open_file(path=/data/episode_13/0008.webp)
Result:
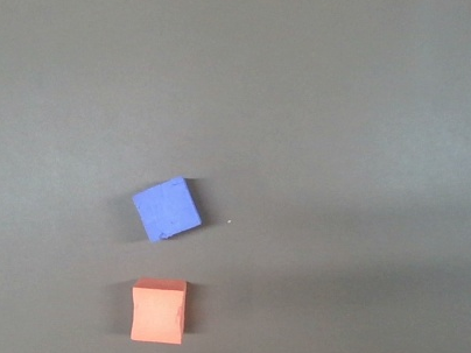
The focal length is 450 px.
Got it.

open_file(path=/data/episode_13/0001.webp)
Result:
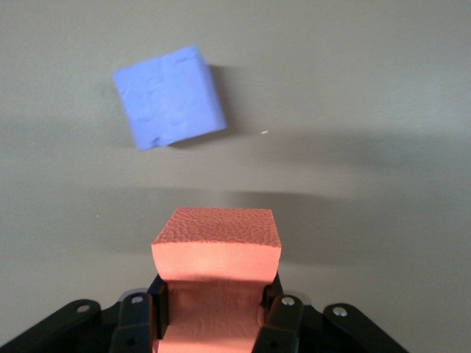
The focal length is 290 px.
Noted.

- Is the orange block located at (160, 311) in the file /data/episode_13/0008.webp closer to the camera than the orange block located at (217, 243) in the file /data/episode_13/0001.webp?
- No
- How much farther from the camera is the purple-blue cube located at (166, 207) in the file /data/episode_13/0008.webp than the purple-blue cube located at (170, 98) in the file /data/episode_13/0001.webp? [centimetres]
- 31.2 centimetres
